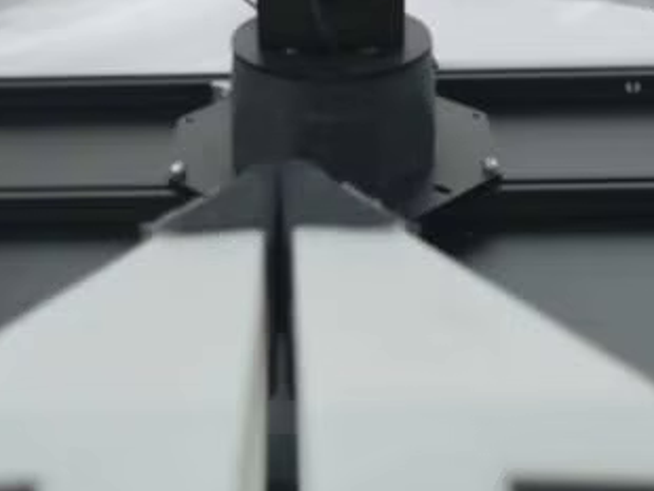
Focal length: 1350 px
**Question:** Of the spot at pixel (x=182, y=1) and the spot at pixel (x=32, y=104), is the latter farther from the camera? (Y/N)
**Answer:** N

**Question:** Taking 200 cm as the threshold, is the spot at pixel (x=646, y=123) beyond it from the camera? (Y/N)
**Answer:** N

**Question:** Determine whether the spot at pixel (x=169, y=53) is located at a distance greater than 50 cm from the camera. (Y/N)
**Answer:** Y

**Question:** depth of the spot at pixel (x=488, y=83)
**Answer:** ~93.5 cm

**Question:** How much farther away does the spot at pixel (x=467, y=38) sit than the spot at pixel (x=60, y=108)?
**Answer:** ~15.9 cm

